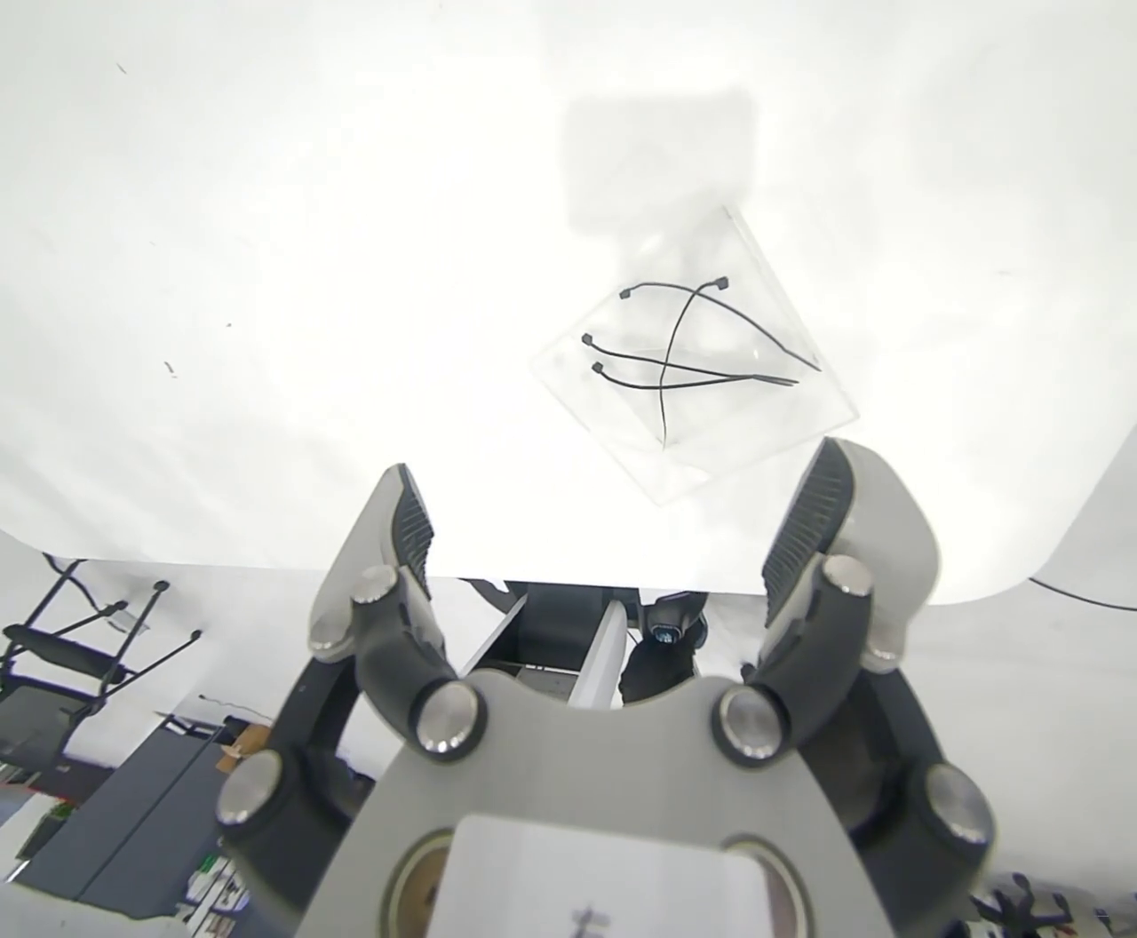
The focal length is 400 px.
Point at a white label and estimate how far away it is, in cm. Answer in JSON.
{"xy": [515, 878], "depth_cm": 4.2}
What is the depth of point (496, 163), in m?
0.16
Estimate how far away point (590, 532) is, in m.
0.28
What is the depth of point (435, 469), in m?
0.27
